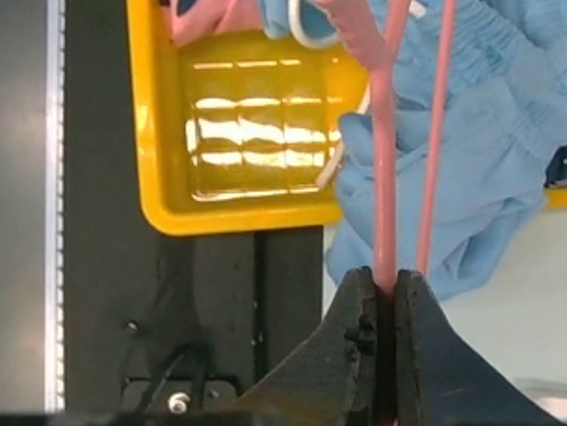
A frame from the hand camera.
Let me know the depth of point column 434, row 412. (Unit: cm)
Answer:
7.7
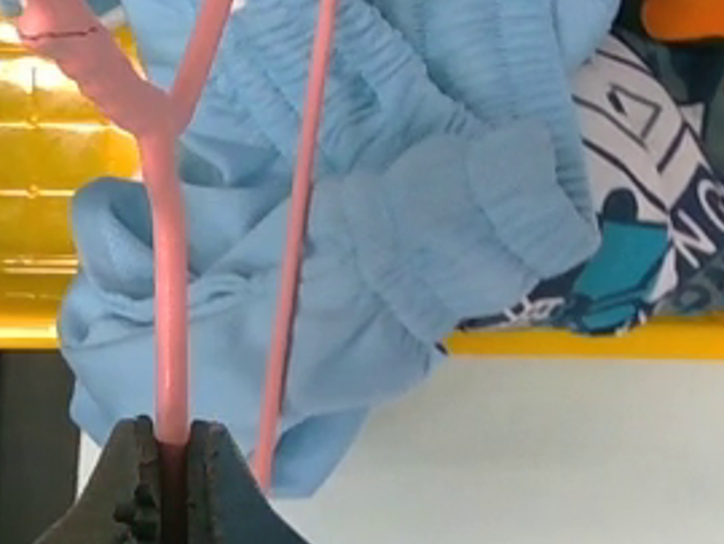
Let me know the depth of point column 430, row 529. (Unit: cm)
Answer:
42.0
